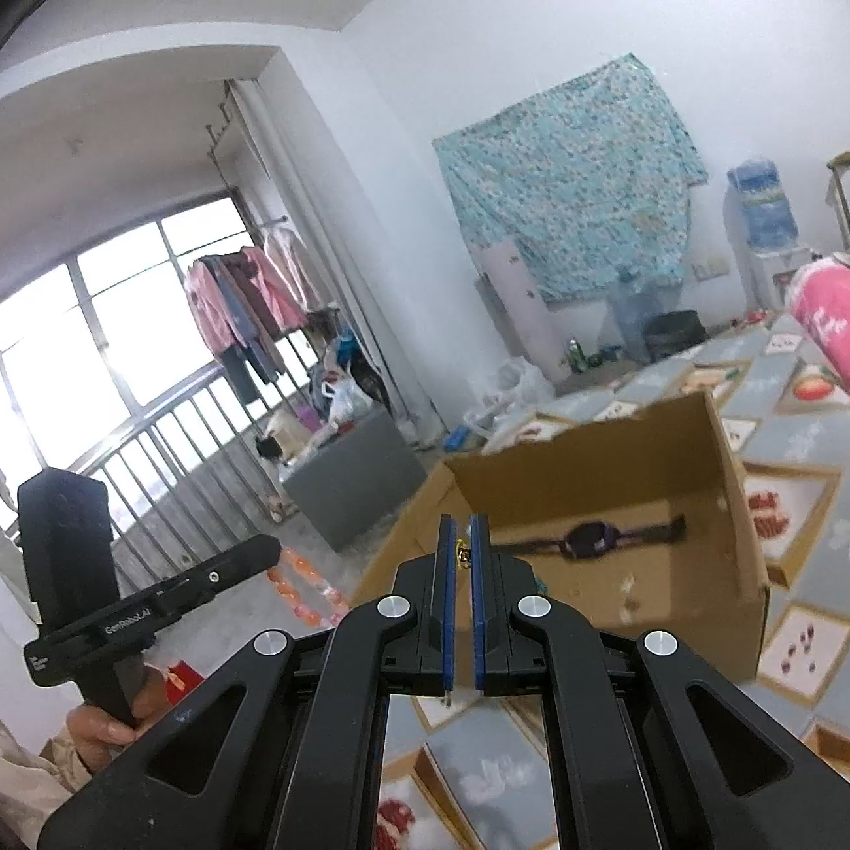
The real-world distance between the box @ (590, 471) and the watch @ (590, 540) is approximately 7 cm.
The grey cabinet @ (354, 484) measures 52 cm across.
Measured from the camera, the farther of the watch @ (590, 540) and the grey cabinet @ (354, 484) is the grey cabinet.
